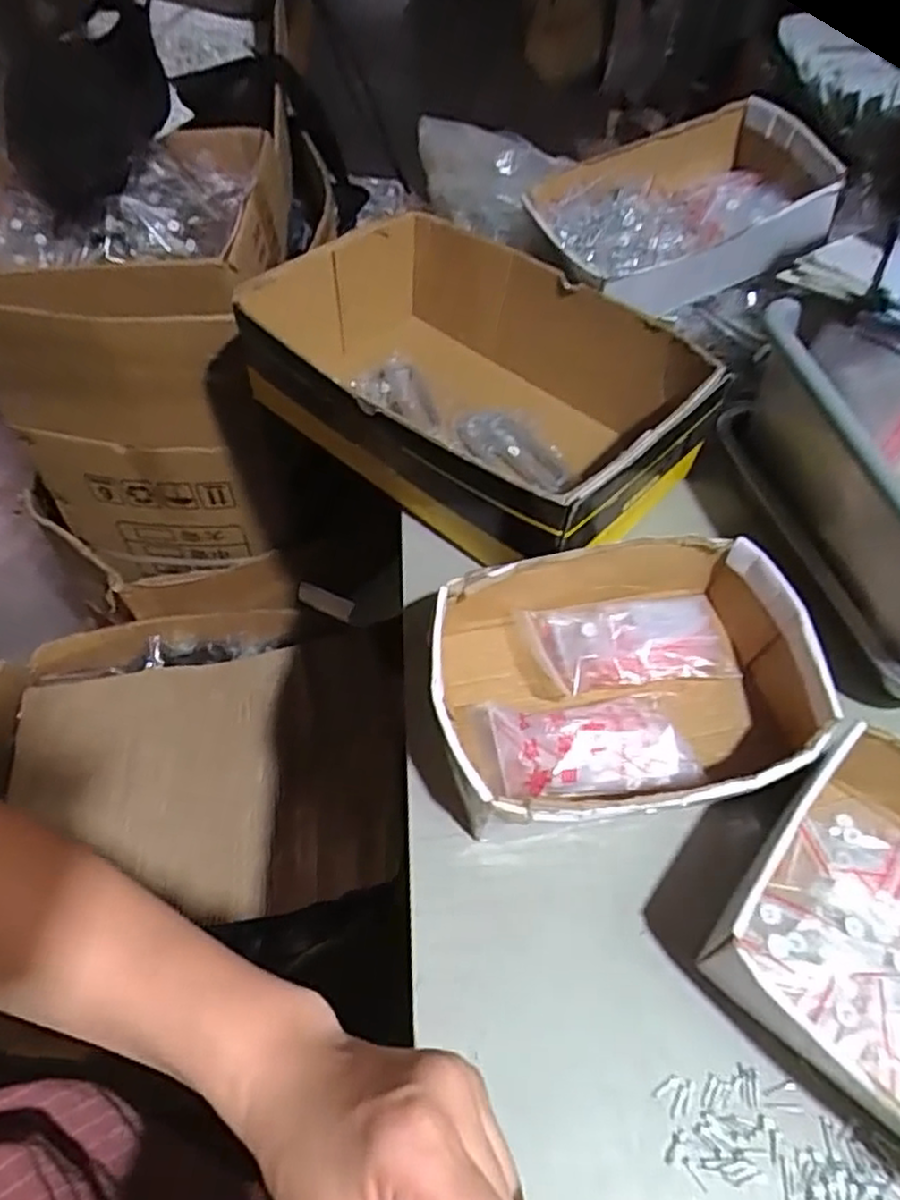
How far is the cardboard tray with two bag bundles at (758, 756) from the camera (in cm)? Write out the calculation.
Edges: (434, 717), (819, 640)
Physical span ≈ 25.1 cm
Apparent span = √((819 - 434)² + (717 - 640)²) = 393 px
Focal length ≈ 710 px
Distance = focal length · physical span / apparent span = 710 · 25.1 / 393 = 45.3 cm
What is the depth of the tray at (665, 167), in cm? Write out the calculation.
Edges: (566, 266), (831, 152)
Physical span ≈ 26.3 cm
Apparent span = √((831 - 566)² + (266 - 152)²) = 288 px
Distance = focal length · physical span / apparent span = 710 · 26.3 / 288 = 64.8 cm
